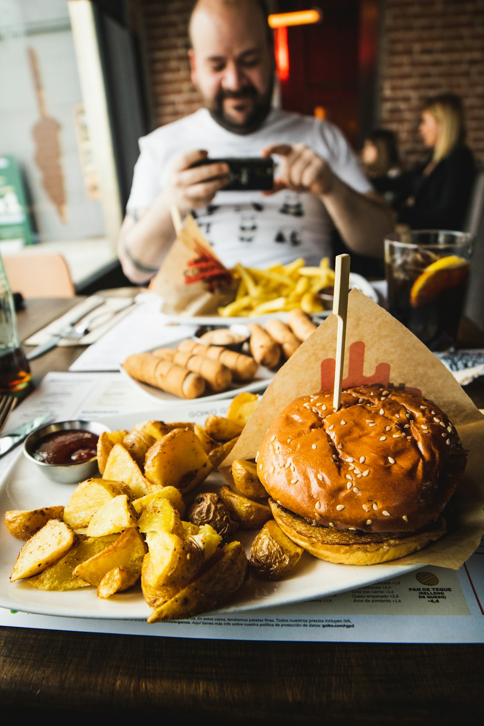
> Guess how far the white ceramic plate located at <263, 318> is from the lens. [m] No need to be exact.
0.69
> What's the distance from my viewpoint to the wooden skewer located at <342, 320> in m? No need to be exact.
0.36
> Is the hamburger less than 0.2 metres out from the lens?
No.
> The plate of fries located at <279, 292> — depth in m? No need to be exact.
0.76
